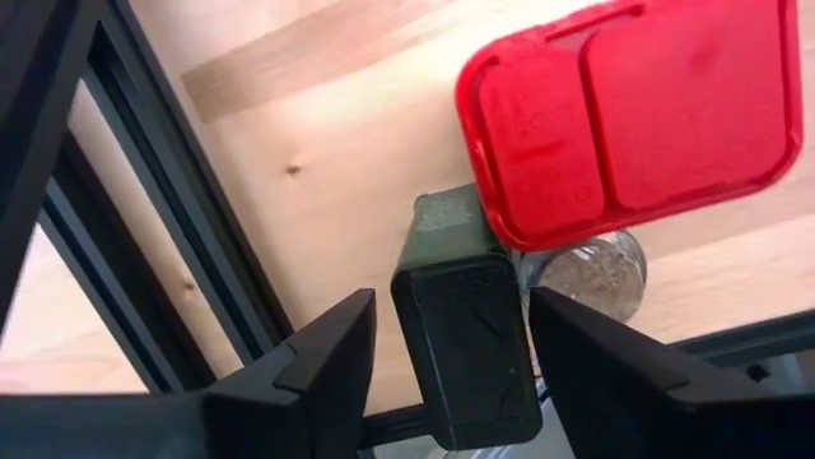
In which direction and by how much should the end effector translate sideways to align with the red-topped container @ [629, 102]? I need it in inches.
right 1.4 inches
